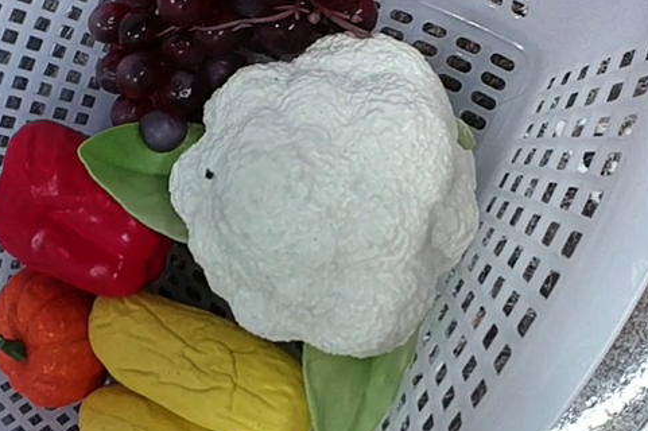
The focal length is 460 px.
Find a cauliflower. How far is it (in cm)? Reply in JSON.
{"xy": [324, 193], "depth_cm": 12.3}
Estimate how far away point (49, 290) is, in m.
0.212
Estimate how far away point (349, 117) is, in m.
0.125
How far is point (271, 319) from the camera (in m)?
0.147
